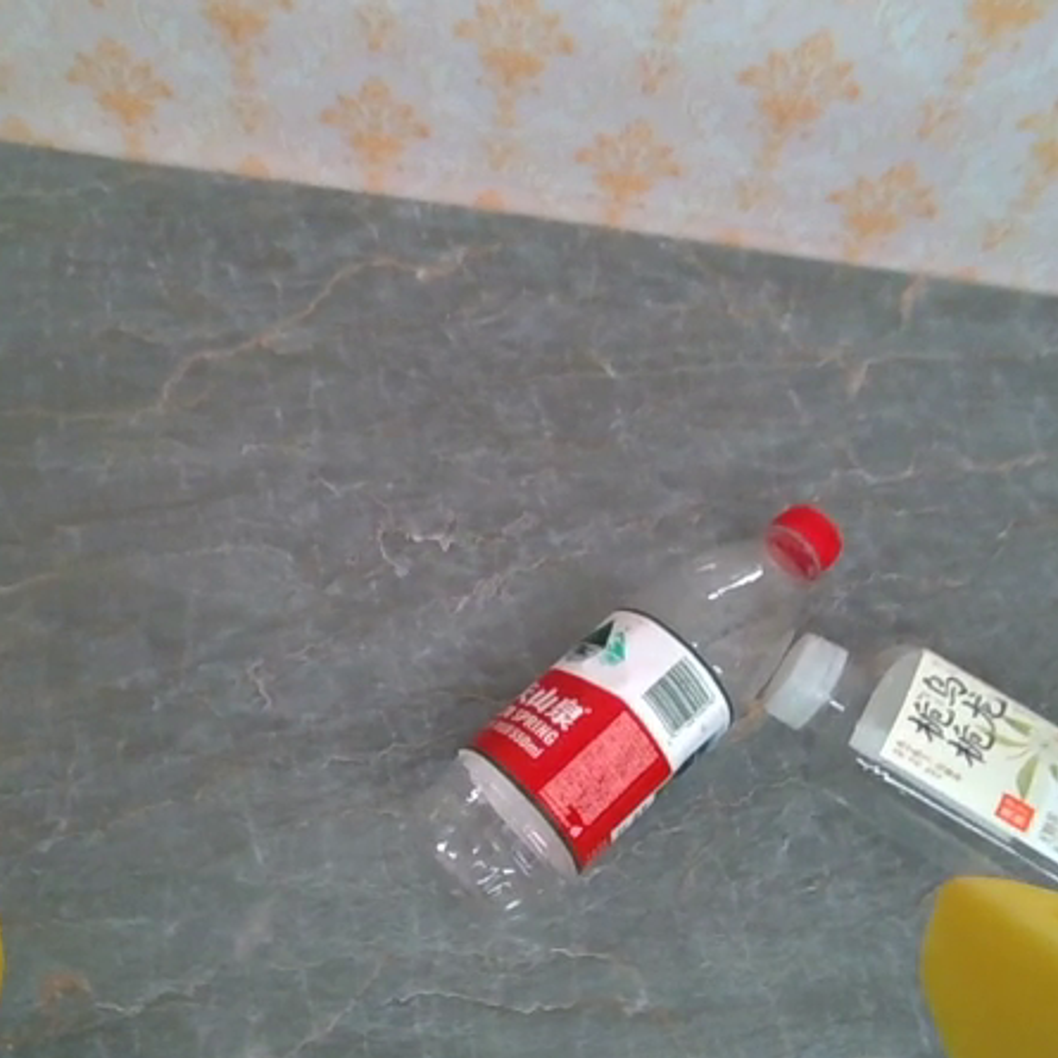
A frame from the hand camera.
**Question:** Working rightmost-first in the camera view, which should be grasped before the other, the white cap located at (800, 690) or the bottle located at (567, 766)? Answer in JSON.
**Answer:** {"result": "the white cap"}

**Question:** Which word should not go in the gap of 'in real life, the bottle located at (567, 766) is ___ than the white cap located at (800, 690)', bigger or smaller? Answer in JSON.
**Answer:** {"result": "smaller"}

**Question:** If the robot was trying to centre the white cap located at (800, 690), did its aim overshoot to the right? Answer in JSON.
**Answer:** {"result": "no"}

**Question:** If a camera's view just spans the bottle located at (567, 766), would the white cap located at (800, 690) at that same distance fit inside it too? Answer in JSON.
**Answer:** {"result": "yes"}

